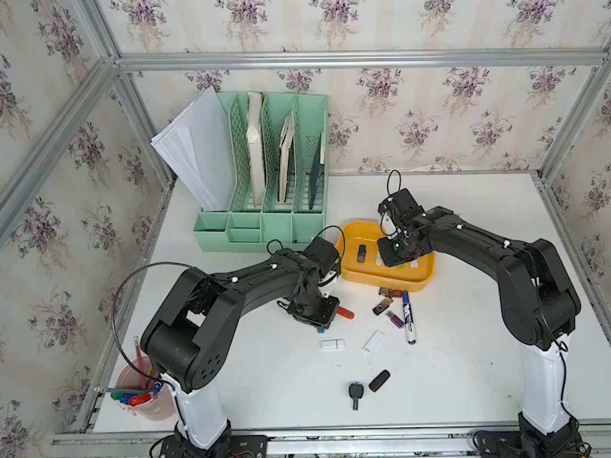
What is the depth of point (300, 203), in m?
1.161
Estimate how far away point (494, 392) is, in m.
0.829
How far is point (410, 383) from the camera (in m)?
0.842
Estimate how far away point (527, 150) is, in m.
1.228
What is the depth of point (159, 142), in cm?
89.4
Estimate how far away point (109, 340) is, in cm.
93.9
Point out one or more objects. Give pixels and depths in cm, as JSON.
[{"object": "beige notebook in organizer", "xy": [286, 134], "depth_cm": 102.7}, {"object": "white paper stack", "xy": [196, 143], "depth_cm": 96.5}, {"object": "white book in organizer", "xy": [258, 177], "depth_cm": 104.4}, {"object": "black oval usb drive", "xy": [379, 379], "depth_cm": 83.5}, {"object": "purple usb drive", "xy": [393, 318], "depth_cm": 92.7}]
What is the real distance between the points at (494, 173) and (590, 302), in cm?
47.5
